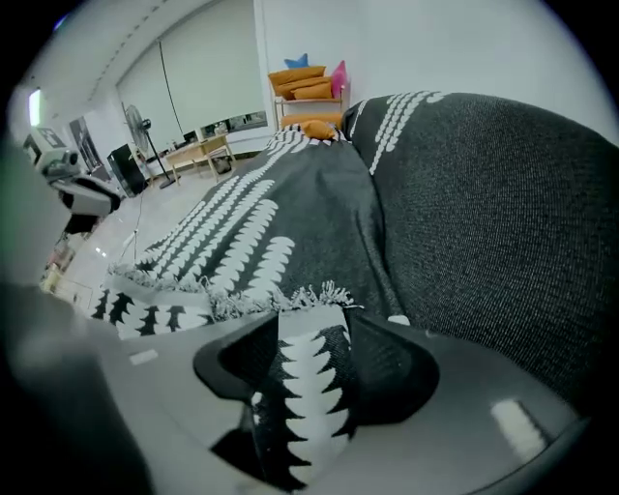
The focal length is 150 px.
Out of point <236, 277> and point <281, 183>, closest to the camera is point <236, 277>.
Point <284, 162> lies at roughly 49.2 cm from the camera.
Point <371, 180> sits deeper in the scene than point <250, 262>, by 11.4 cm.
The real-world distance between point <281, 183> and point <236, 277> is approximately 27.4 cm.
